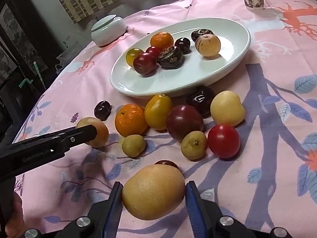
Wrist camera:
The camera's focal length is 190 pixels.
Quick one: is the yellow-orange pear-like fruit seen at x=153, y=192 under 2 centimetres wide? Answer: no
